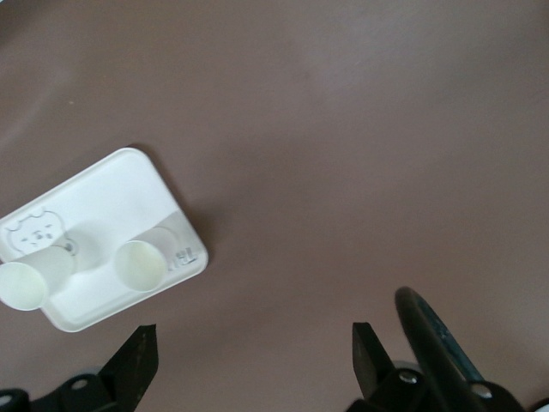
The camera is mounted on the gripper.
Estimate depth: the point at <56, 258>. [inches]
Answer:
19.5 inches
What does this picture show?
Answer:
Two white cups rest on a white tray with a cartoon drawing, on a brown surface, with black gripper parts along the bottom edge.
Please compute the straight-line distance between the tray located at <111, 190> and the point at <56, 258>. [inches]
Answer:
5.2 inches
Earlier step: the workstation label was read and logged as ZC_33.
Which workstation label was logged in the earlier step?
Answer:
ZC_33
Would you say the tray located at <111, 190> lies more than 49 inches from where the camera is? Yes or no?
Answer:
No
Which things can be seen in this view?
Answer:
Tray, two cups, brown surface, black gripper parts, black cable
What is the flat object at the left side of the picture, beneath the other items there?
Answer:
A white tray
